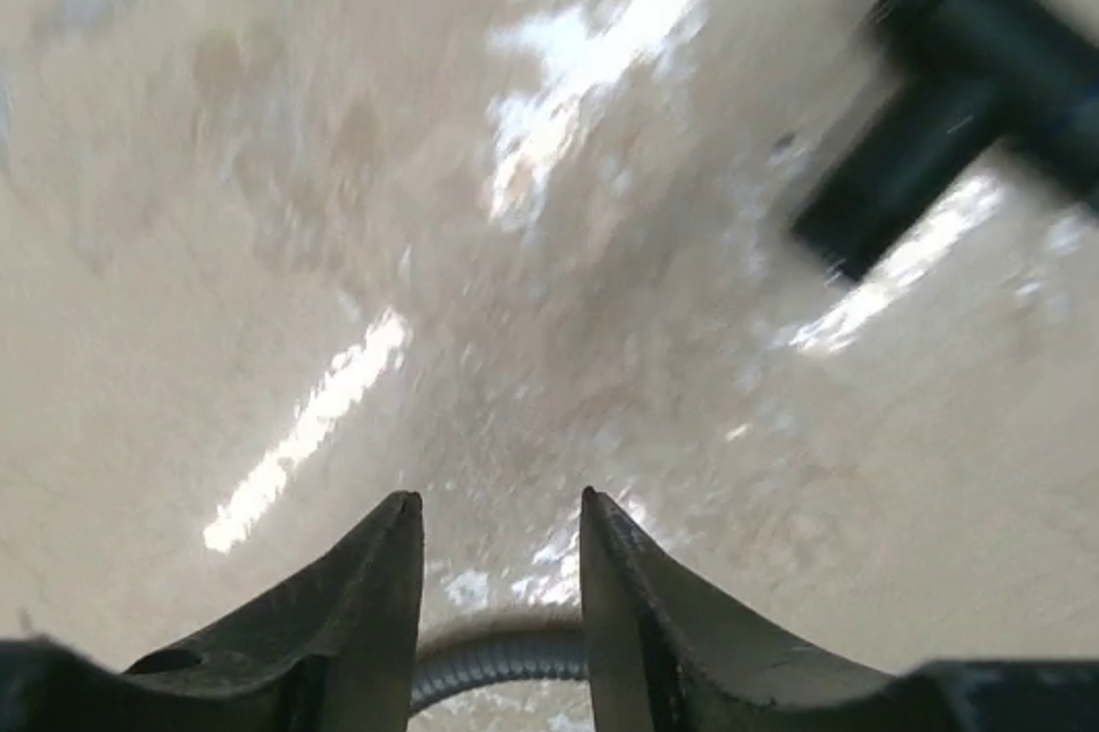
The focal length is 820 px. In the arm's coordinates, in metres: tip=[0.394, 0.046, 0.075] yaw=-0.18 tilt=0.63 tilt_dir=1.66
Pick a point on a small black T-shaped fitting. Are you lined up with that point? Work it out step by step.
Small black T-shaped fitting: at (998, 67)
Going straight down, the gripper lands at: (547, 418)
Offset right in the picture ≈ 0.085 m
Offset up in the picture ≈ 0.079 m
Picture right, in the arm's axes = (cos(yaw), sin(yaw)) = (cos(-0.18), sin(-0.18)) = (0.984, -0.179)
Picture up, in the arm's axes = (-sin(yaw), cos(yaw)) = (0.179, 0.984)
Move = offset right × picture right + offset up × picture up = 0.085 × (0.984, -0.179) + 0.079 × (0.179, 0.984) = (0.098, 0.063) m
Goal = tip + move = (0.394, 0.046) + (0.098, 0.063) = (0.492, 0.109) m
Length of the move = √(0.098² + 0.063²) = 0.117 m
Lined up (within 0.02 m)? 0.117 ≥ 0.02, so no
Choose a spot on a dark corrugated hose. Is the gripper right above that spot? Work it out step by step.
Dark corrugated hose: at (483, 658)
Going straight down, the gripper lands at: (547, 418)
Offset right in the picture ≈ -0.017 m
Offset up in the picture ≈ -0.070 m
Picture right, in the arm's axes = (cos(yaw), sin(yaw)) = (cos(-0.18), sin(-0.18)) = (0.984, -0.179)
Picture up, in the arm's axes = (-sin(yaw), cos(yaw)) = (0.179, 0.984)
Move = offset right × picture right + offset up × picture up = -0.017 × (0.984, -0.179) + (-0.070) × (0.179, 0.984) = (-0.029, -0.066) m
Goal = tip + move = (0.394, 0.046) + (-0.029, -0.066) = (0.365, -0.020) m
Length of the move = √((-0.029)² + (-0.066)²) = 0.072 m
Lined up (within 0.02 m)? 0.072 ≥ 0.02, so no
